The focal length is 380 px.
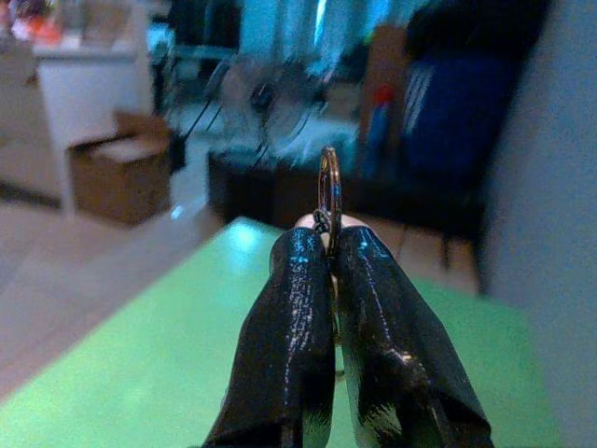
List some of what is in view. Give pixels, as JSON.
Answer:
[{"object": "keys", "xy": [328, 191]}]

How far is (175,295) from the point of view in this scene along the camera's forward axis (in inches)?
17.97

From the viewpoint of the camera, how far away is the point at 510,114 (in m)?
0.882

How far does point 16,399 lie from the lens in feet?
1.060

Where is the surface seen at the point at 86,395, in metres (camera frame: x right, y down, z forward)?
(-0.186, 0.153, 0.331)

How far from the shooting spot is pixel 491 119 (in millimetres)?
959

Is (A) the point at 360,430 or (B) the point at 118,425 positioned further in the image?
(B) the point at 118,425

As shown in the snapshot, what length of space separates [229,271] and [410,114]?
758 millimetres

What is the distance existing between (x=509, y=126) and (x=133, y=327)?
33.82 inches

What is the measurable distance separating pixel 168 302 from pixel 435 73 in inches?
33.63

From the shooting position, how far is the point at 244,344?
64mm

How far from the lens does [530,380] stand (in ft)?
1.303

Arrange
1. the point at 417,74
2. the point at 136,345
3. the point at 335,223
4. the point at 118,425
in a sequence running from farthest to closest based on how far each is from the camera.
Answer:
the point at 417,74, the point at 136,345, the point at 118,425, the point at 335,223

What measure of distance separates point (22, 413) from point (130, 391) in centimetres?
8.0

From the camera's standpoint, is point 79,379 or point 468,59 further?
point 468,59

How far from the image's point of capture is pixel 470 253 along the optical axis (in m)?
0.824

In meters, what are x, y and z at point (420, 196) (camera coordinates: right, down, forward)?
(0.278, -0.054, 0.869)

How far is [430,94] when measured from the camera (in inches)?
38.37
